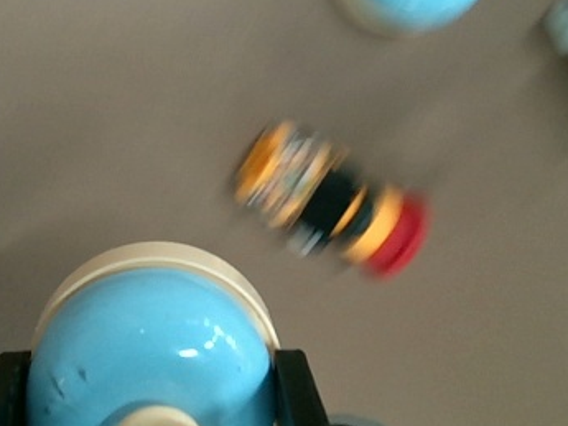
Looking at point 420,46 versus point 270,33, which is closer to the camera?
point 270,33

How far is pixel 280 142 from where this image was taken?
258 mm

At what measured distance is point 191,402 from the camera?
0.132m

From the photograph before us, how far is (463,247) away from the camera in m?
0.330

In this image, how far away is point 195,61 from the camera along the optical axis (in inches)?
10.10

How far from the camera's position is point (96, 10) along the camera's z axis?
23.7cm

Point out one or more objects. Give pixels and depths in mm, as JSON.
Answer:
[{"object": "light-blue bell", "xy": [148, 407], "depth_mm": 127}]

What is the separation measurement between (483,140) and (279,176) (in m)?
0.111

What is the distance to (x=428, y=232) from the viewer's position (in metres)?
0.321

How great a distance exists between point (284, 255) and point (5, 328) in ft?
0.424

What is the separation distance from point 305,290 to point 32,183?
136 mm

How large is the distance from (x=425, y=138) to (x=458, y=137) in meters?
0.017

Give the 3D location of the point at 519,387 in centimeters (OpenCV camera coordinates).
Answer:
(12.5, 9.3, 37.6)

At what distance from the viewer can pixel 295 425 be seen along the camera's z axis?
12.9 centimetres

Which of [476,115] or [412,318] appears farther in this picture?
[412,318]

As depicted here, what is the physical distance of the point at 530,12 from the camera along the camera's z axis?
29.4cm

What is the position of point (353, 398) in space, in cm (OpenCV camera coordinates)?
(3.4, 9.4, 34.5)

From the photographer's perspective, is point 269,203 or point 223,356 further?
point 269,203
